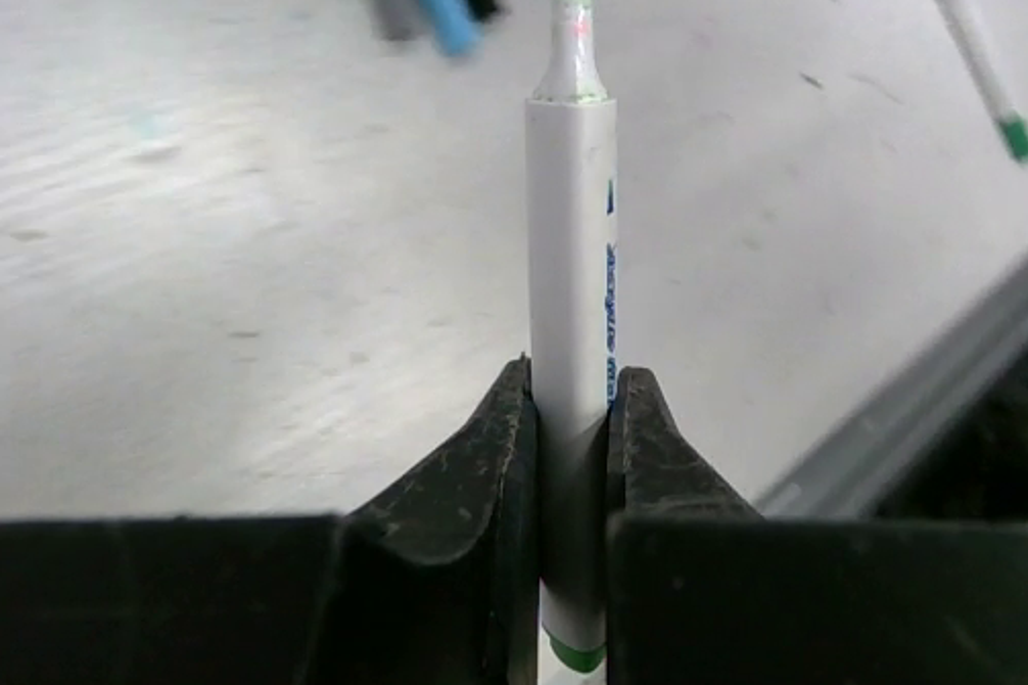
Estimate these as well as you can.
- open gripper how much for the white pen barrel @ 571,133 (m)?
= 0.012
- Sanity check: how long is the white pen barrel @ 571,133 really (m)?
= 0.078
